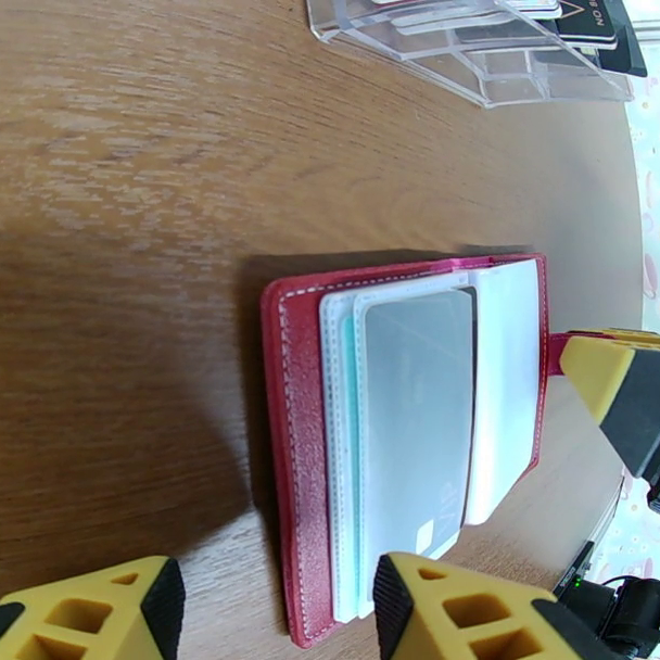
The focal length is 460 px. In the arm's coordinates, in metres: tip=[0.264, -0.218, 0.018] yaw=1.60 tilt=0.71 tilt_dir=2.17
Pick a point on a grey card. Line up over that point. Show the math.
Grey card: at (413, 414)
Going straight down, the gripper lands at: (258, 539)
Error right in the image ≈ 0.044 m
Error up in the image ≈ 0.026 m
Image right, in the arm's axes = (cos(yaw), sin(yaw)) = (cos(1.60), sin(1.60)) = (-0.029, 1.000)
Image up, in the arm's axes = (-sin(yaw), cos(yaw)) = (-1.000, -0.029)
Move = error right · image right + error up · image up = 0.044 · (-0.029, 1.000) + 0.026 · (-1.000, -0.029) = (-0.027, 0.043) m
New position = tip + move = (0.264, -0.218) + (-0.027, 0.043) = (0.237, -0.175) m
Length of the move = √((-0.027)² + 0.043²) = 0.051 m
Lined up to begin with (within 0.02 m)? 0.051 ≥ 0.02, so no
